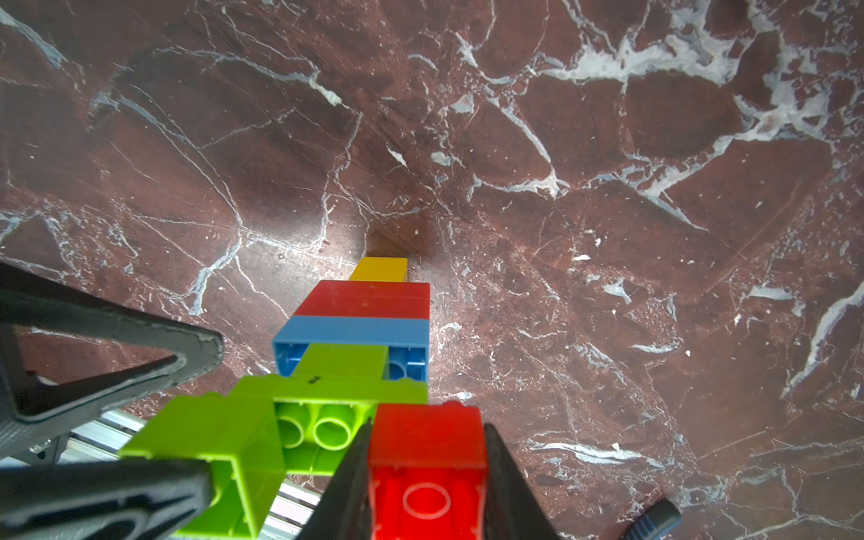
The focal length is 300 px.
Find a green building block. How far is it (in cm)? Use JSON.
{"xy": [328, 358], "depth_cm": 11.4}
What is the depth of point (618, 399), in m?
0.258
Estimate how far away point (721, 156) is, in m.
0.193
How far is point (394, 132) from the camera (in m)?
0.189
